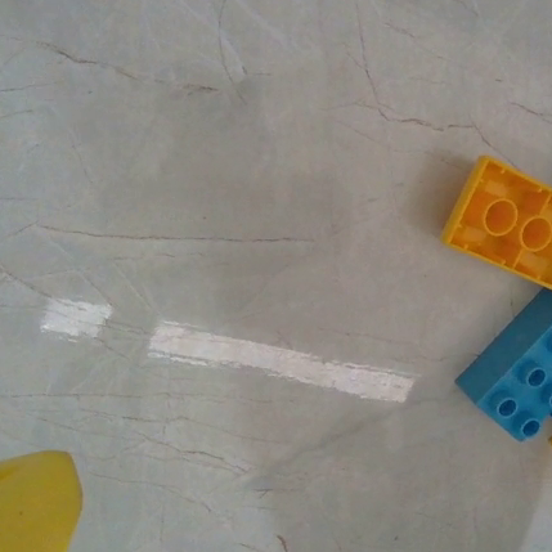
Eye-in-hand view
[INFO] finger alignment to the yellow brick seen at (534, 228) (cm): 7.3 to the right, then 1.3 up
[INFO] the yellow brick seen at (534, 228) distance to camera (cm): 17.8
